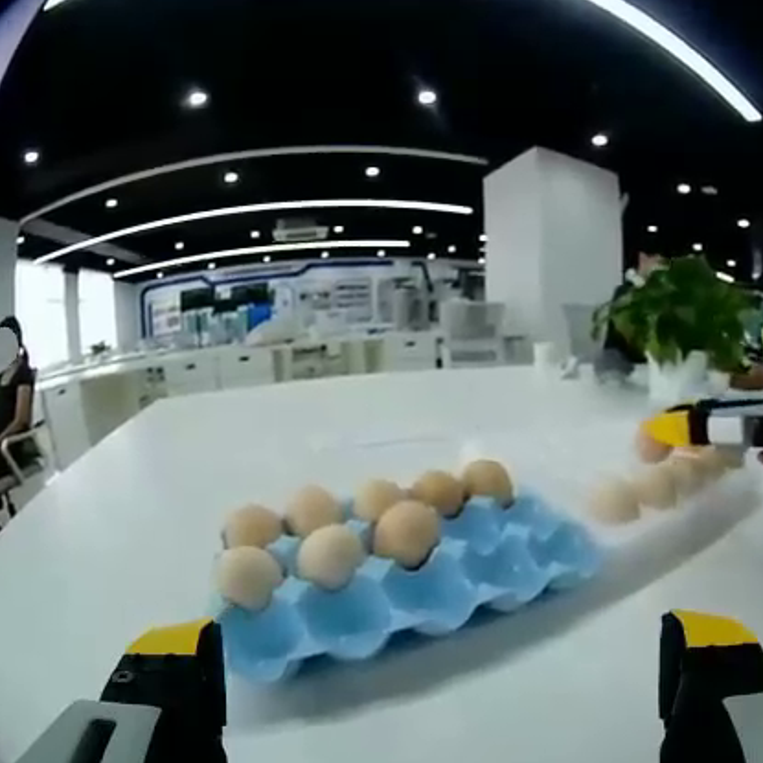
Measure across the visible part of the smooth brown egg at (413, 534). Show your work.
Real span ≈ 3.7 cm
Edge pixels: (380, 519), (435, 544)
Apparent span = sqrt((435 - 380)^2 + (544 - 519)^2) = 60 px
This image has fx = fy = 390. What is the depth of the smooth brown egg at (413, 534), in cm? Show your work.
Depth = focal length * real span / apparent span = 390 * 3.7 / 60 = 24.1 cm
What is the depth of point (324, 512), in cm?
25.6
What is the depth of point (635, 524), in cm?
25.5
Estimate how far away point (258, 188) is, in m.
3.894
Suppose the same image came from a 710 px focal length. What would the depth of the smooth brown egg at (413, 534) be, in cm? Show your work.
Depth = focal length * real span / apparent span = 710 * 3.7 / 60 = 43.8 cm
